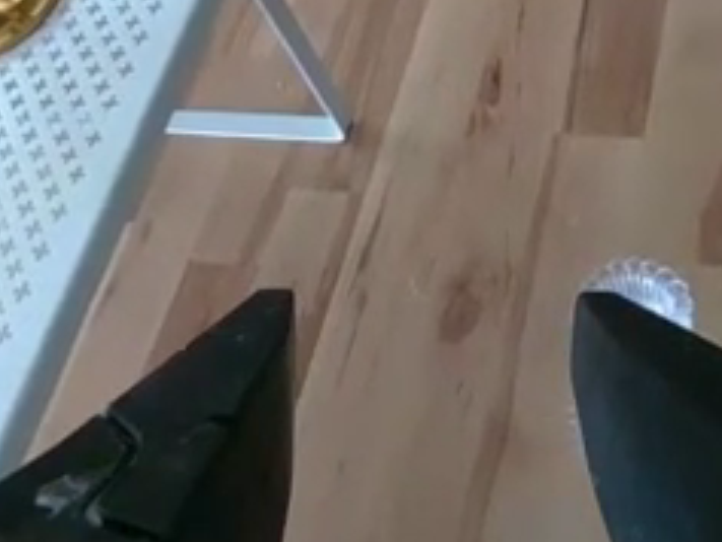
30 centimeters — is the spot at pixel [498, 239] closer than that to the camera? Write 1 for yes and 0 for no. 0
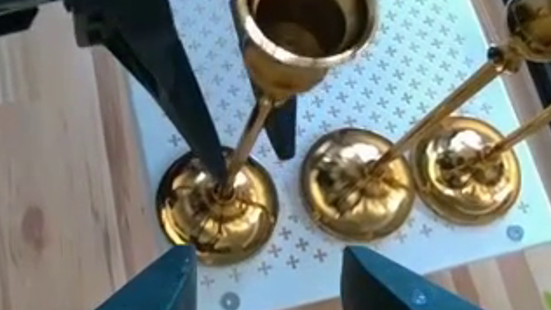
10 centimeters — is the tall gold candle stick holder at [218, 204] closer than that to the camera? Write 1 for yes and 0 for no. 0
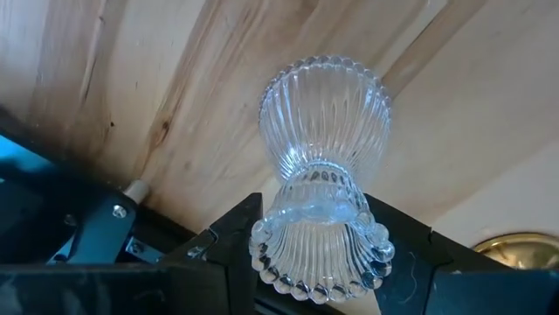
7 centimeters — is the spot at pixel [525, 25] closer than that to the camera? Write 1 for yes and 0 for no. 0
